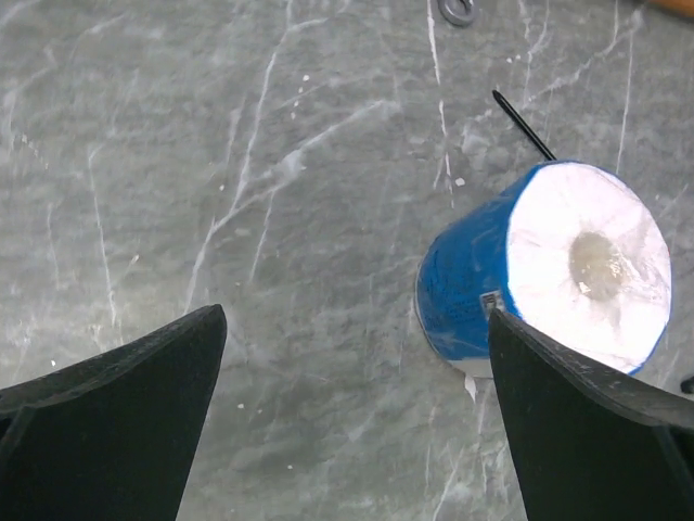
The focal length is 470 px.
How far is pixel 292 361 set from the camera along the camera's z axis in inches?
10.85

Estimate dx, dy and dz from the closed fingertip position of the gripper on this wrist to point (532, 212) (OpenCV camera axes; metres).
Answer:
(0.087, -0.042, 0.072)

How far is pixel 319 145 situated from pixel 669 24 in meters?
0.402

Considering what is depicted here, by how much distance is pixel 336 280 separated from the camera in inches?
11.53

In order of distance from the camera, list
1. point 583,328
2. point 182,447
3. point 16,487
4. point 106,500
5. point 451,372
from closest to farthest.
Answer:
point 16,487 < point 106,500 < point 182,447 < point 583,328 < point 451,372

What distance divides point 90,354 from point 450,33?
32.7 cm

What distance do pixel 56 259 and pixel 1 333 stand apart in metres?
0.043

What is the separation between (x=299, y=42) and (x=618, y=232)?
0.759 ft

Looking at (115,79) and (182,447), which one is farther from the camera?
(115,79)

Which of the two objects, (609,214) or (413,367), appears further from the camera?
(413,367)

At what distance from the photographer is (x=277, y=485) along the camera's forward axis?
0.856ft

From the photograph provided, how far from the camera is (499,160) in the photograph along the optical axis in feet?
1.147

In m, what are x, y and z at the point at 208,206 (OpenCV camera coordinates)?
(-0.080, -0.031, 0.278)

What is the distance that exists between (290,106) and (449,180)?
0.121 m

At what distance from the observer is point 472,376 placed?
299mm

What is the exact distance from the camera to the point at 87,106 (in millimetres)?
267

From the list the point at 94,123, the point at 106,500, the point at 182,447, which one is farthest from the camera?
the point at 94,123

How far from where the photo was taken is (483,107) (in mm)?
353

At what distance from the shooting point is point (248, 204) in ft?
0.935

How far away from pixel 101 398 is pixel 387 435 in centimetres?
22.8

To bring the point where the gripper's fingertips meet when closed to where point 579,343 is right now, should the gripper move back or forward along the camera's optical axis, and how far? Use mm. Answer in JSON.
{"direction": "forward", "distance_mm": 63}

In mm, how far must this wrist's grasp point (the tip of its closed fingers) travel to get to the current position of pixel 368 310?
147

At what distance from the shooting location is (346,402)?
28.1 cm

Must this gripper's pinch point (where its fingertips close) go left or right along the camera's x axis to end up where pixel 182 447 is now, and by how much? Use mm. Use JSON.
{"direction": "left", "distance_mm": 44}

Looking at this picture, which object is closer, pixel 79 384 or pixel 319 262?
pixel 79 384

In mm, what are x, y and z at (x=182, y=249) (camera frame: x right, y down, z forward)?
(-92, -6, 269)

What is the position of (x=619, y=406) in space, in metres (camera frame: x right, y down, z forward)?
(0.044, 0.024, 0.073)
